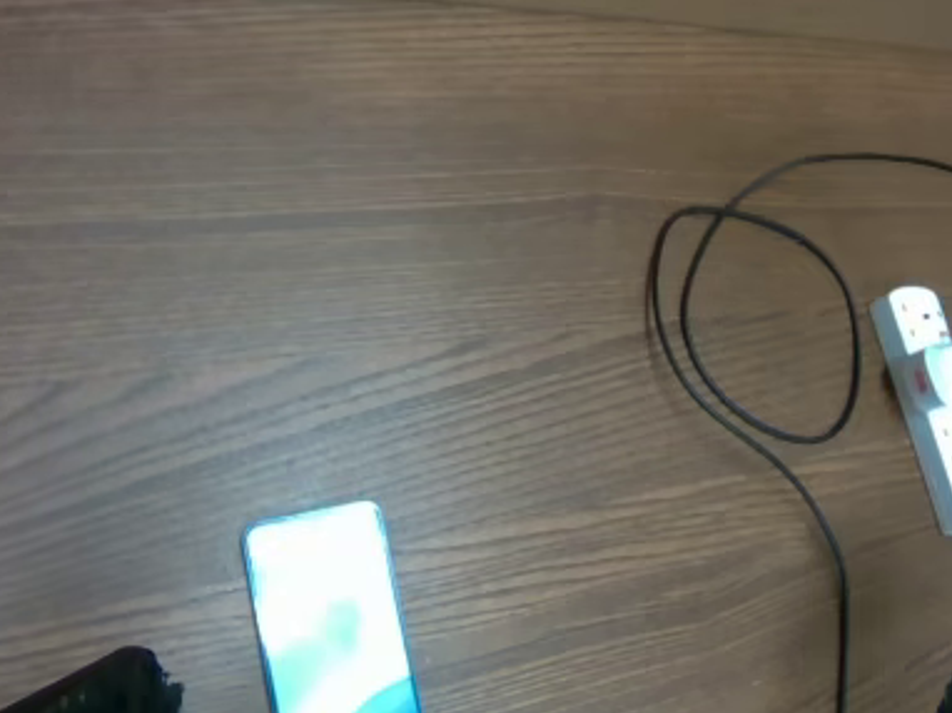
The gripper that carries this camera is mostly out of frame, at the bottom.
Do I correct left or right to get aligned with the phone?
Left, judging by the image.

Along the line the hand is pointing, how far ahead of the fingertips does the phone lie?
About 26.4 centimetres, forward only.

